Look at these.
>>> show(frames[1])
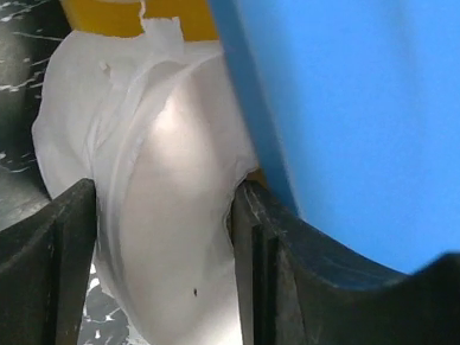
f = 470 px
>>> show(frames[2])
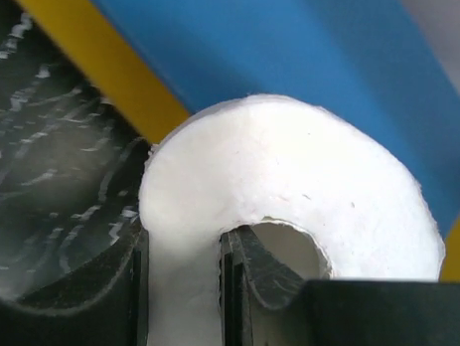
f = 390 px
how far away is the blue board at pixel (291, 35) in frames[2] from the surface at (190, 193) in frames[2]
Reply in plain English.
Going straight from the surface at (190, 193) in frames[2] to the blue board at pixel (291, 35) in frames[2] covers 7.9 inches.
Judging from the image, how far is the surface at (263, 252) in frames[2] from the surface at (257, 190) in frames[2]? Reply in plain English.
The surface at (263, 252) in frames[2] and the surface at (257, 190) in frames[2] are 0.8 inches apart.
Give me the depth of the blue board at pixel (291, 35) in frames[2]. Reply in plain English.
The depth of the blue board at pixel (291, 35) in frames[2] is 11.0 inches.
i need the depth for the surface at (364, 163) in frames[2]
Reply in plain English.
The distance between the lens and the surface at (364, 163) in frames[2] is 4.7 inches.
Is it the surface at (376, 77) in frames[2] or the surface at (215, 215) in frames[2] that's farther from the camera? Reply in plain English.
Between the surface at (376, 77) in frames[2] and the surface at (215, 215) in frames[2], the greater distance from the camera belongs to the surface at (376, 77) in frames[2].
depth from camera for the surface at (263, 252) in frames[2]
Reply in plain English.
The distance from the camera to the surface at (263, 252) in frames[2] is 4.0 inches.
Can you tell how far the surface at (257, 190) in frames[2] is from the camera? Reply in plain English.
Measured from the camera, the surface at (257, 190) in frames[2] is 4.6 inches away.
